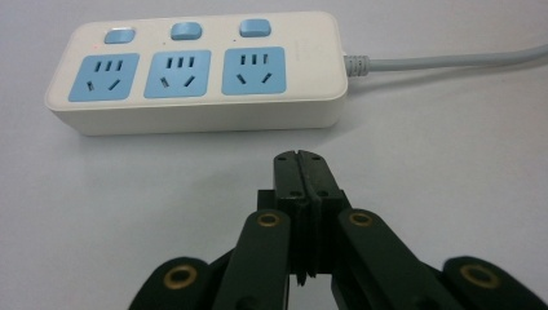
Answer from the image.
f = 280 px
The estimated length of the white power strip is 6.4 inches.
Side to side, the width of the white power strip is about 2.7 inches.
